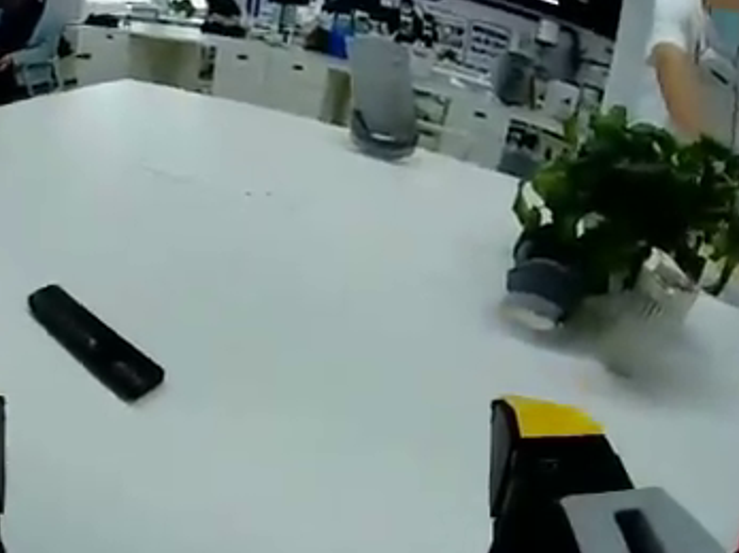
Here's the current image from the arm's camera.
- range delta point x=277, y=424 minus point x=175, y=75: -2.500 m.
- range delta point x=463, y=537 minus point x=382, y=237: -0.364 m.
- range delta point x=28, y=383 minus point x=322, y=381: -0.115 m.
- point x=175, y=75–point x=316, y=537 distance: 3.338 m.
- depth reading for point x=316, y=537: 0.258 m.
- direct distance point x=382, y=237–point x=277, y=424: 0.370 m.
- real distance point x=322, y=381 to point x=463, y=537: 0.179 m.
